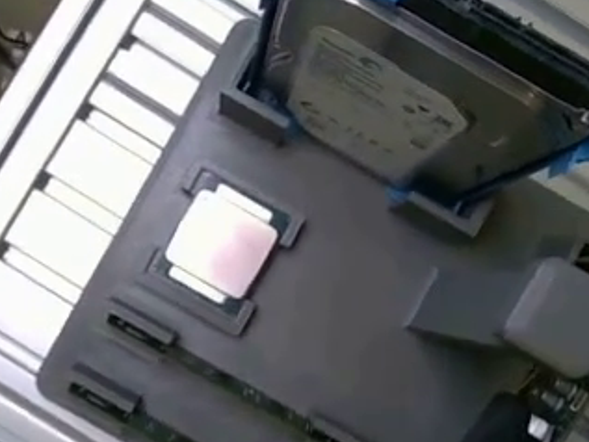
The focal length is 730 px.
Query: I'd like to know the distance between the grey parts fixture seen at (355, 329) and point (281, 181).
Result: 3.1 in
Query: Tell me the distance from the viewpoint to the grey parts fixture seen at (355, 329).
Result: 13.9 in
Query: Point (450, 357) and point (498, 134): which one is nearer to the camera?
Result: point (498, 134)
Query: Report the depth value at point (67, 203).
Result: 13.9 in
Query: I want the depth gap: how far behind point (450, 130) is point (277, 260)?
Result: 3.4 in
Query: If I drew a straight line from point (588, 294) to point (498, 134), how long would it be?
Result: 2.3 in
